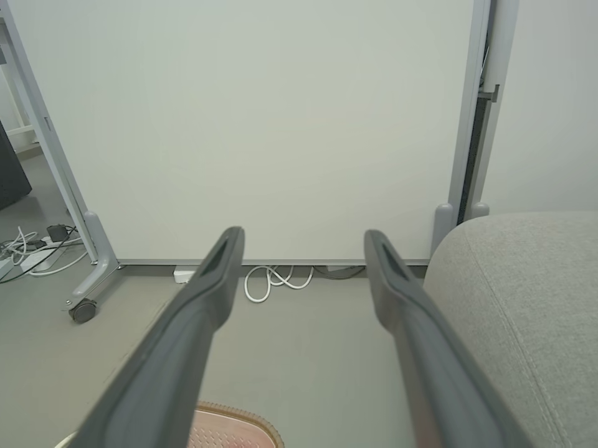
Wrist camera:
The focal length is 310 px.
Q: Work out whether pixel (x=265, y=392) or the seat located at (x=583, y=311) is the more distant one. Format: JSON
A: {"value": "pixel (x=265, y=392)"}
Q: For this image, is the camera closer to pixel (x=321, y=275) or not, when compared with pixel (x=542, y=346)? Format: JSON
A: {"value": false}
Q: checking depth order, pixel (x=254, y=107) or pixel (x=524, y=288) nearer the camera? Format: JSON
A: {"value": "pixel (x=524, y=288)"}
Q: What distance is pixel (x=351, y=137) from the camera at? (Unit: centimetres) Format: JSON
A: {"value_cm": 66.3}
Q: I want to know how far pixel (x=542, y=346) is from the seat located at (x=583, y=311). (Unit: centimetres) Format: JSON
A: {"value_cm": 5.5}
Q: How far away from the viewer does pixel (x=347, y=200) sit? (Unit: centimetres) Format: JSON
A: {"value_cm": 73.6}
Q: Find the distance between pixel (x=321, y=275) and pixel (x=524, y=288). (Unit: centimetres) Format: JSON
A: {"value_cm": 62.3}
